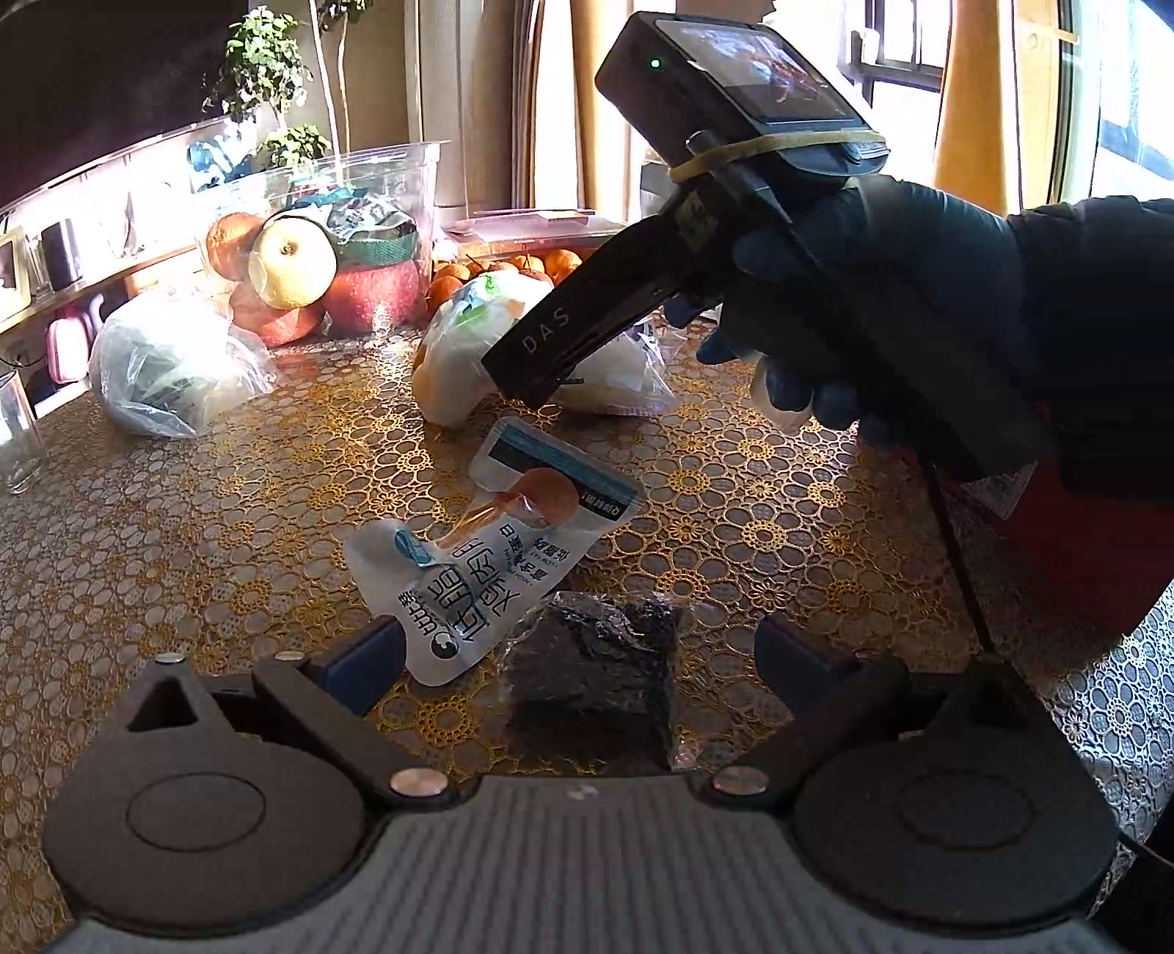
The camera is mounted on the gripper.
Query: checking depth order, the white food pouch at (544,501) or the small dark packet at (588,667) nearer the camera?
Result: The small dark packet
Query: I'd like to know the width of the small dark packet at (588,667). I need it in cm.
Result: Approximately 5.1 centimetres
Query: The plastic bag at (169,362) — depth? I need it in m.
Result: Approximately 0.270 metres
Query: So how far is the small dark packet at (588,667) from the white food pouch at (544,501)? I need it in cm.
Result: Approximately 8.5 centimetres
